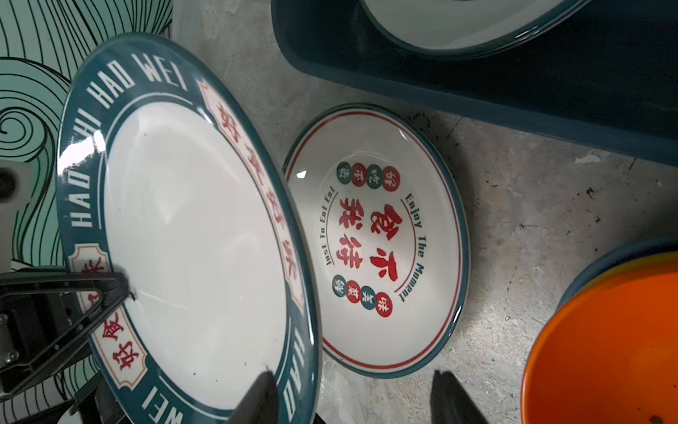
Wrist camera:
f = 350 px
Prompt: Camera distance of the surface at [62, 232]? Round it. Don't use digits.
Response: Twenty-three centimetres

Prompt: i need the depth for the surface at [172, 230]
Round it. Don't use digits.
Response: Nineteen centimetres

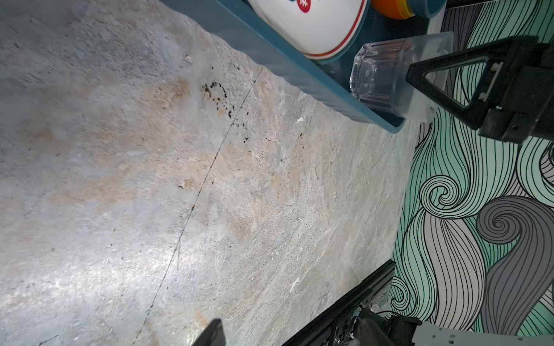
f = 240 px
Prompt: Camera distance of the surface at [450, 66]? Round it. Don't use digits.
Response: Twenty-one centimetres

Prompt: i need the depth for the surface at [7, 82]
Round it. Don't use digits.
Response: Twelve centimetres

